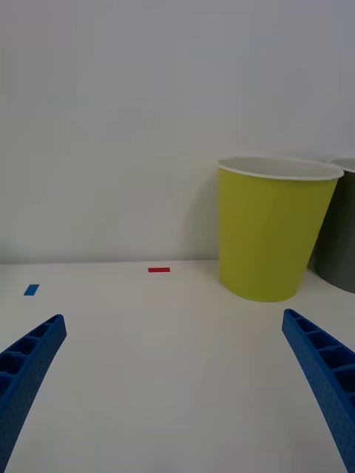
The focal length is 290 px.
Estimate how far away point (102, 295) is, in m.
0.524
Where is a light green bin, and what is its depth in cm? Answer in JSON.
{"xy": [273, 226], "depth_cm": 44.7}
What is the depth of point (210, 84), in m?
0.523
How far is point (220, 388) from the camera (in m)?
0.355
